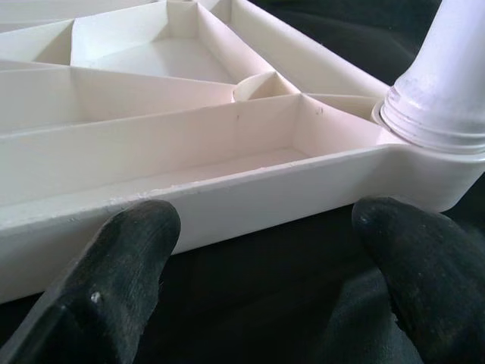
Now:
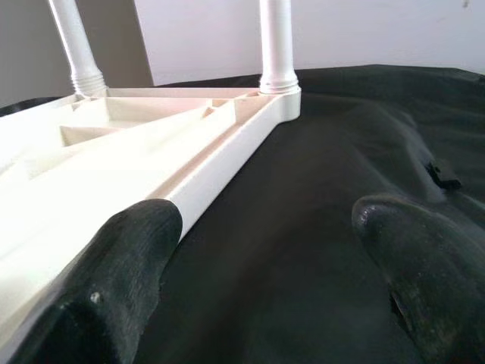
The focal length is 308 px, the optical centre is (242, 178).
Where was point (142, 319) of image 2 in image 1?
on the gripper
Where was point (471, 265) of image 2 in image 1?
on the gripper
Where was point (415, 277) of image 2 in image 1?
on the gripper
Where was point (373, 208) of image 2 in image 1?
on the gripper
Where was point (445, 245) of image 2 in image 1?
on the gripper
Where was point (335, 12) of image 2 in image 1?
out of view
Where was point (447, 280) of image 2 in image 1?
on the gripper
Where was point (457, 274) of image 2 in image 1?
on the gripper
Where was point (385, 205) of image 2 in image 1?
on the gripper
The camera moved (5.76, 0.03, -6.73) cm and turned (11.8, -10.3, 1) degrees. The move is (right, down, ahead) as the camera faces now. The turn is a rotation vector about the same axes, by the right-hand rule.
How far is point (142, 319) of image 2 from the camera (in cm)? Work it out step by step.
Match in image 1: it moves with the camera, so can't triangulate
Estimated depth ≈ 7.0 cm
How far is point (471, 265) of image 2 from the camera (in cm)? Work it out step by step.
Match in image 1: it moves with the camera, so can't triangulate
Estimated depth ≈ 6.2 cm
